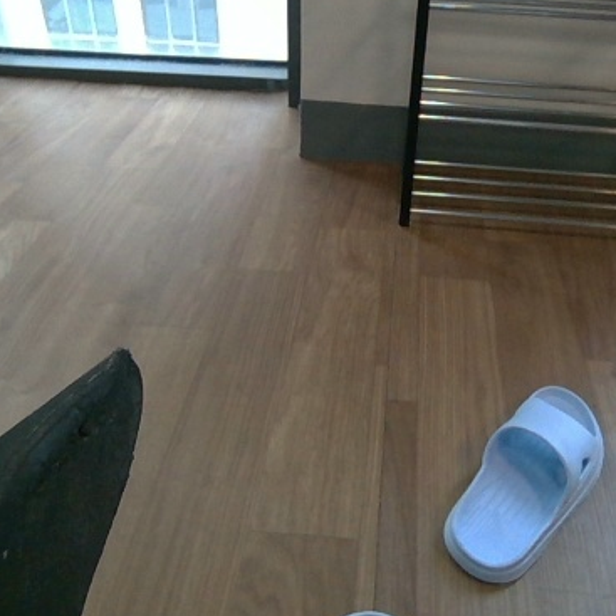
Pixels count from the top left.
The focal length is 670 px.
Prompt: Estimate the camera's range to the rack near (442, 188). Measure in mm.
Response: roughly 1207 millimetres

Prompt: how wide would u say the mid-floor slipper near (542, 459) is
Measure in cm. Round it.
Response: roughly 9 centimetres

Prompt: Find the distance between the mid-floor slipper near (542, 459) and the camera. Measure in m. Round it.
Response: roughly 0.66 metres

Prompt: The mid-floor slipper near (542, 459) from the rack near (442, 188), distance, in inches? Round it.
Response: roughly 25 inches

